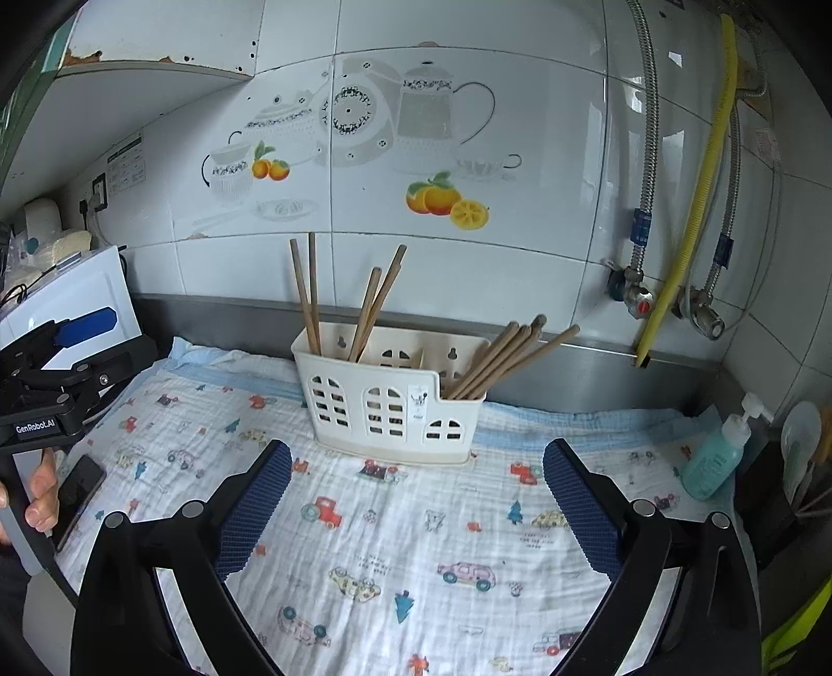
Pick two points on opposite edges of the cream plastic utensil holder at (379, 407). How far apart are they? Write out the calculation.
Real size ≈ 18.4 cm
Opposite edges: (303, 385), (481, 404)
Apparent size = √((481 - 303)² + (404 - 385)²) = 179 px
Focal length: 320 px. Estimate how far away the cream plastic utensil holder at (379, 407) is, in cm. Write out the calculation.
Depth = focal length × real size / apparent size = 320 × 18.4 / 179 = 32.9 cm
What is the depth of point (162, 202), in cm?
39.2
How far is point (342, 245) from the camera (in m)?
0.399
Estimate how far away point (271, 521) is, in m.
0.280
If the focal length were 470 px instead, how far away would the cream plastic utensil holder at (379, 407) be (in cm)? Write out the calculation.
Depth = focal length × real size / apparent size = 470 × 18.4 / 179 = 48.3 cm
